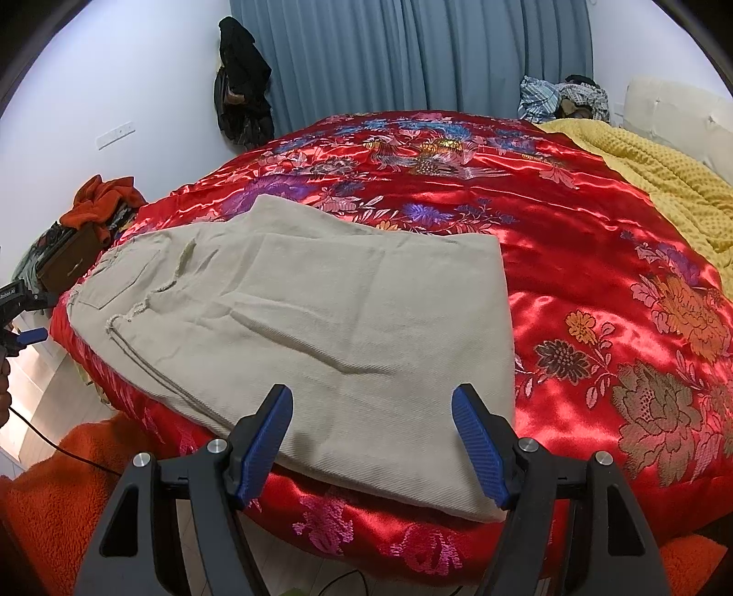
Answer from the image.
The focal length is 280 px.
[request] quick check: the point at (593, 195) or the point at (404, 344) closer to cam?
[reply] The point at (404, 344)
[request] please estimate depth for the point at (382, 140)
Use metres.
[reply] 0.646 metres
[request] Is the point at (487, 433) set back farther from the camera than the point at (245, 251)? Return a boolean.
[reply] False
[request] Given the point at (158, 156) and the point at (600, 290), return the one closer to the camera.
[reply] The point at (600, 290)
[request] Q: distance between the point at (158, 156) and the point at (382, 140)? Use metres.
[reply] 1.936 metres
